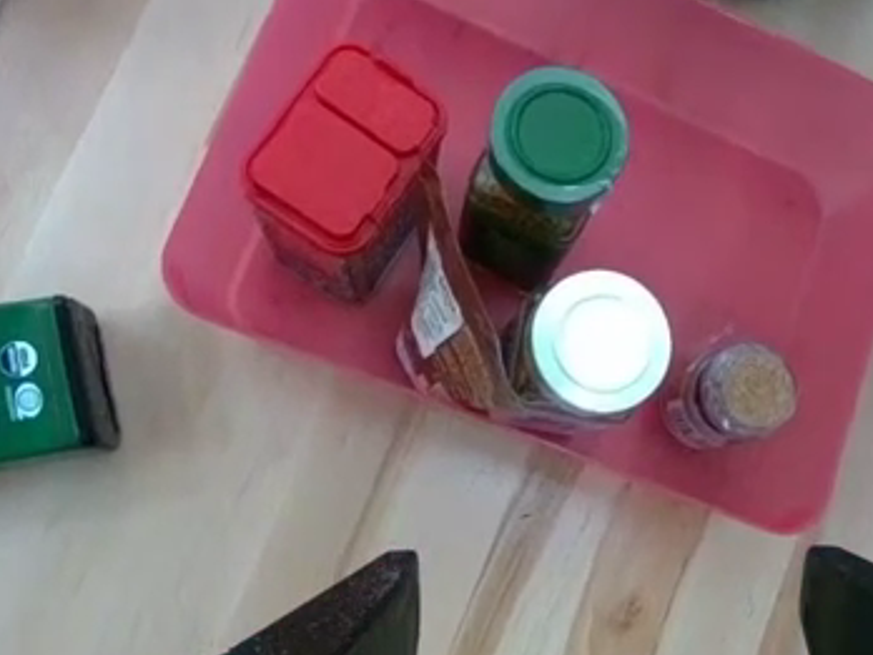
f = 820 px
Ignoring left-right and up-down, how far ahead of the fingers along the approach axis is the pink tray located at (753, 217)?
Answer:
Close to 29.7 cm.
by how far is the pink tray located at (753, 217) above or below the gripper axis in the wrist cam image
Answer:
Around 2.4 cm up, I think.
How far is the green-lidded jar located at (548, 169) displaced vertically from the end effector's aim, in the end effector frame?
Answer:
Offset is 4.8 cm up.
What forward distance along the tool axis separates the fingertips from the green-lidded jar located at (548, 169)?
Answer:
The green-lidded jar located at (548, 169): 16.8 cm.
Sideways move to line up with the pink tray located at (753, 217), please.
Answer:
8.8 cm to the right, roughly.
